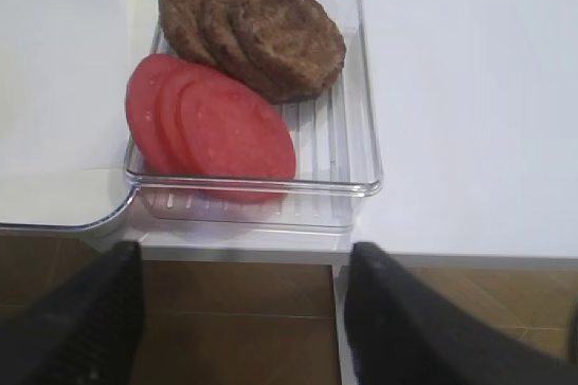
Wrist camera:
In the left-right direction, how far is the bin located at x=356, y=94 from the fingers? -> Right 3.0 inches
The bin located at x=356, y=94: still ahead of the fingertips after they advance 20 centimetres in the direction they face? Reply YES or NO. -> YES
